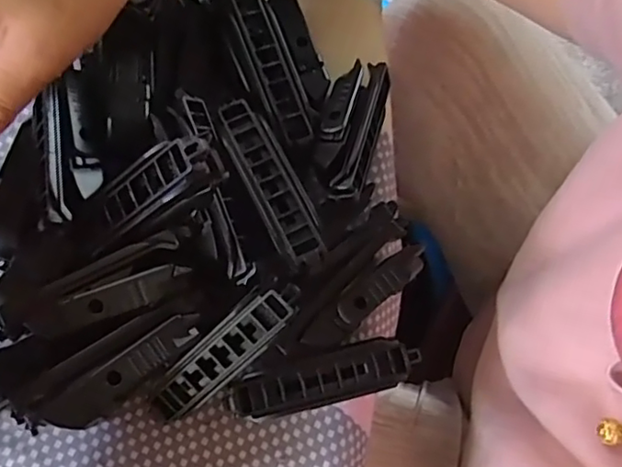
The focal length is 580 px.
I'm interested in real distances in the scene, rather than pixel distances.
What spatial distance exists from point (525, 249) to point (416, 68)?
0.133 metres

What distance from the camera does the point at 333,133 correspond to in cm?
25.3

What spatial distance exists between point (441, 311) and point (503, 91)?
1.237 ft

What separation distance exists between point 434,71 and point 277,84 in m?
0.168

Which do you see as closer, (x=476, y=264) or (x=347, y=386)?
(x=347, y=386)

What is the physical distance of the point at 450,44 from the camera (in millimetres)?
373

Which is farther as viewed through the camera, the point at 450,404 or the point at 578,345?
the point at 450,404

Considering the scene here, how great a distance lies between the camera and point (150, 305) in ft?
0.701

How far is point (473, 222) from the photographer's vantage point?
44.6cm

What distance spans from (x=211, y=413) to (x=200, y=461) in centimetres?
2.0

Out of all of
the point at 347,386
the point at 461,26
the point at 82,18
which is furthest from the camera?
the point at 461,26

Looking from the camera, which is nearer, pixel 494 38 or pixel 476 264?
pixel 494 38

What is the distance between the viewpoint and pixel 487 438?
11.87 inches

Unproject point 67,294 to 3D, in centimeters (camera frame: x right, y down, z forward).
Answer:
(-9.1, 2.3, 21.4)

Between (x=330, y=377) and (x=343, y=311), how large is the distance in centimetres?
2.8

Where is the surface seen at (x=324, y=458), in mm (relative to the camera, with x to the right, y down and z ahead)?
(6, 96, 252)

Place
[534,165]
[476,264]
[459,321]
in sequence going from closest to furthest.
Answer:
[534,165] < [476,264] < [459,321]

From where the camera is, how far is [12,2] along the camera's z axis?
188mm

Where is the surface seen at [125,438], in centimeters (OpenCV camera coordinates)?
(-7.9, 8.7, 24.5)

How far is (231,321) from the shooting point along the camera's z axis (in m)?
0.226

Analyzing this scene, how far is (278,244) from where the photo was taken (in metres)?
0.222

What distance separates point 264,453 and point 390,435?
0.432ft

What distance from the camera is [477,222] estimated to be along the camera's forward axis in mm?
445
